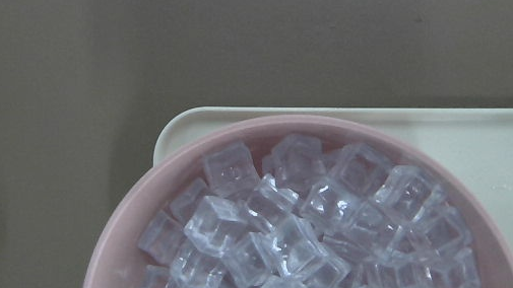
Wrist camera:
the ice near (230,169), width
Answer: Best guess: 1.0in.
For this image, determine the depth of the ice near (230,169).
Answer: It's about 9.8in away.
